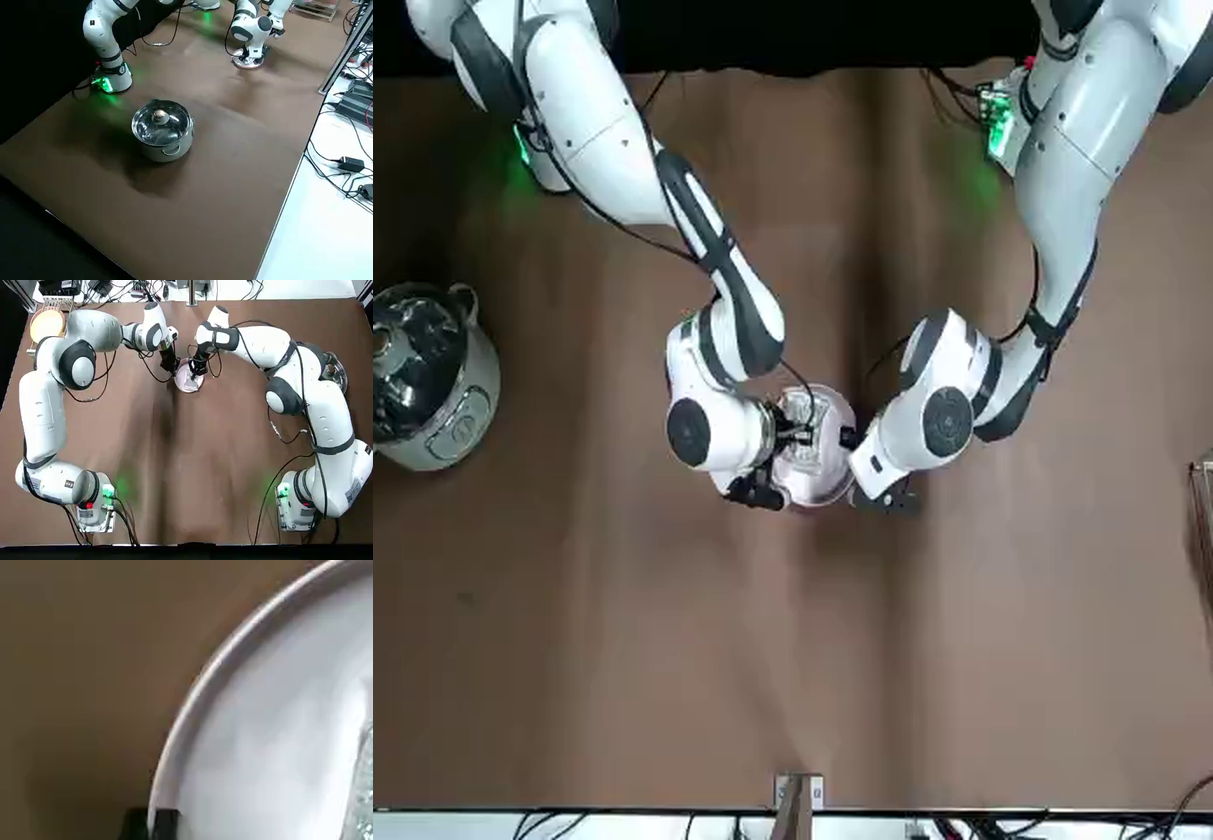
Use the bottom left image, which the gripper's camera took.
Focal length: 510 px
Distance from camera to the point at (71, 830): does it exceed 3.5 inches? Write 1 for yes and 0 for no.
1
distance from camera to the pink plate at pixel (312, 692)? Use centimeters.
16.3 centimeters
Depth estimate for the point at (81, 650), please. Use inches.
5.7 inches
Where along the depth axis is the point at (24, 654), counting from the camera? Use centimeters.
14.0 centimeters
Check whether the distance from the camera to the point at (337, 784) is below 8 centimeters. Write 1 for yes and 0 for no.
0
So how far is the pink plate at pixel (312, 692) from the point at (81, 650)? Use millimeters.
73 millimeters
